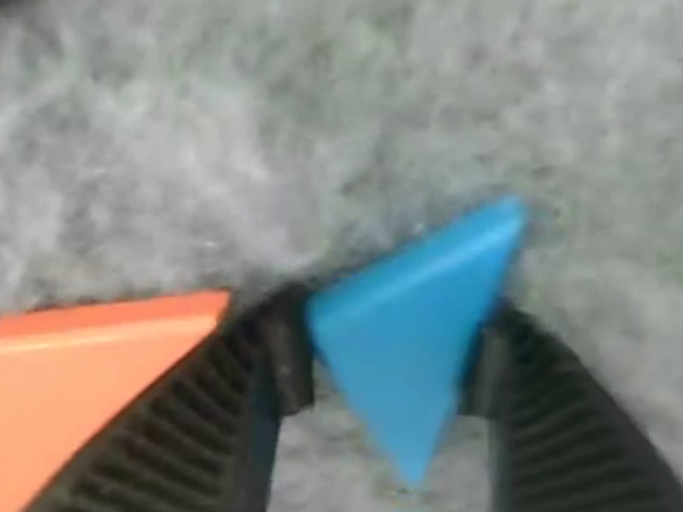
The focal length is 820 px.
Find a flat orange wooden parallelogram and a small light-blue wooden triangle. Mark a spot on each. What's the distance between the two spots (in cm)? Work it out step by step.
Flat orange wooden parallelogram: pixel (29, 408), depth: about 12.1 cm
Small light-blue wooden triangle: pixel (415, 280), depth: about 11.5 cm
Offset in the image plane: about 6.0 cm
Depth offset = 12.1 - 11.5 = 0.6 cm
Total distance = sqrt(offset in the image plane^2 + depth offset^2) = sqrt(6.0^2 + 0.6^2) = 6.0 cm
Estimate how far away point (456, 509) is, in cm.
14.0
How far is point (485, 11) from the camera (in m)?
0.106
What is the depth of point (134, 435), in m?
0.094
